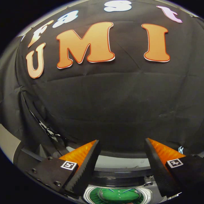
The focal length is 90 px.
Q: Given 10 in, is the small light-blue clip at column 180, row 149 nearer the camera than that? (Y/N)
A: N
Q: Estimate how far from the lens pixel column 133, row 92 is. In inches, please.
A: 20.6 in
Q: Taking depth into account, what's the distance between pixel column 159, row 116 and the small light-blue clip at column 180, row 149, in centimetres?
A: 79.1 cm
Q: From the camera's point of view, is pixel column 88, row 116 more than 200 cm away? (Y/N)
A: N
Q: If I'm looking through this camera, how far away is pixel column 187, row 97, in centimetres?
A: 42.8 cm
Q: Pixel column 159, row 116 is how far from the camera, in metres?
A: 0.553 m
